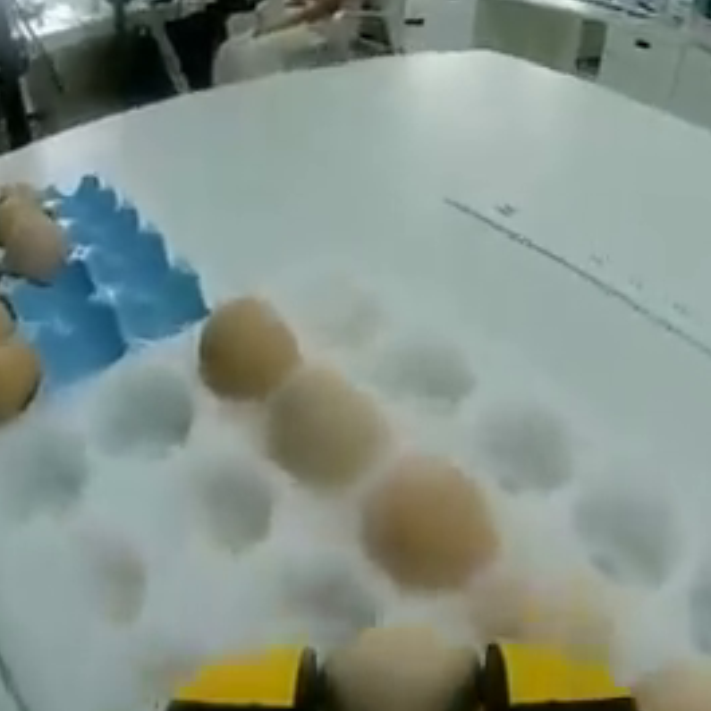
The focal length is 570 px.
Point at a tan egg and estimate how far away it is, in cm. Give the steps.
Position in the image: (248, 350)
Opposite edges: (208, 385), (278, 315)
Size in the image = √((278 − 208)² + (385 − 315)²) = 99 px
Actual size ≈ 3.6 cm
Distance from the camera = focal length × actual size / size in the image = 570 × 3.6 / 99 = 20.7 cm
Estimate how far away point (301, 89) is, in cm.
54.6
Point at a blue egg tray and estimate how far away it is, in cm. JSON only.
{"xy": [122, 296], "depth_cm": 23.7}
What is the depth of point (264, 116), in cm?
48.1
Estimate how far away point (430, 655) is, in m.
0.104
